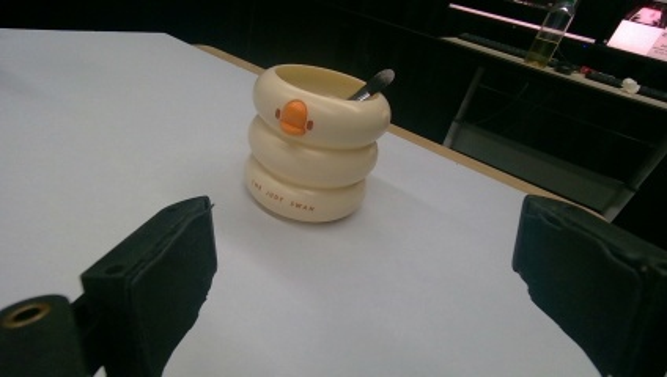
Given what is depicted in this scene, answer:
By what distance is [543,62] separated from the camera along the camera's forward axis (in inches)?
46.06

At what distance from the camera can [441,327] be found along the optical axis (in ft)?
0.692

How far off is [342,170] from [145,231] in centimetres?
17.5

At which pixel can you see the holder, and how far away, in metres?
[315,145], 0.228 metres

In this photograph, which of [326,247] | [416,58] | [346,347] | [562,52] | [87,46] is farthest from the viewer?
[416,58]

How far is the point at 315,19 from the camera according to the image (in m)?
1.505

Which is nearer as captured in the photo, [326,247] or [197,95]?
[326,247]

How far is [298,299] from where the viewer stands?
0.204 m

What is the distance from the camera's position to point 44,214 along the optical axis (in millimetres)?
212

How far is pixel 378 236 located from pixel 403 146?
0.696 feet

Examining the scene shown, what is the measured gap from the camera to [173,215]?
0.255 ft

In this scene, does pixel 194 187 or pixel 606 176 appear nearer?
pixel 194 187

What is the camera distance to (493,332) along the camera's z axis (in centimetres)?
21.6

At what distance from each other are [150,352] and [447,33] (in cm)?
166.1

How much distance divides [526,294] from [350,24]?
1515 mm

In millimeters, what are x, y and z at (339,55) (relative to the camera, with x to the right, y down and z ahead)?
(28, -614, 1579)

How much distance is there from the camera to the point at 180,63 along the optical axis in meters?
0.524

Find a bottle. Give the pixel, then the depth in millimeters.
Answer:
(549, 30), 1142 millimeters

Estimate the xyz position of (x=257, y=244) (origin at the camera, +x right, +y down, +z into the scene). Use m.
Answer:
(-0.052, 0.038, 0.235)
